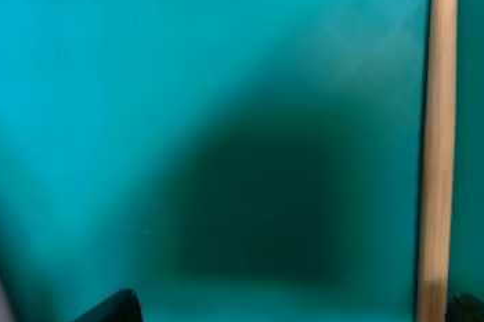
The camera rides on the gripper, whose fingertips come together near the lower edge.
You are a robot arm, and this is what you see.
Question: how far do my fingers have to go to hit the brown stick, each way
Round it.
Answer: right 0.04 m / up 0.05 m / forward 0.04 m

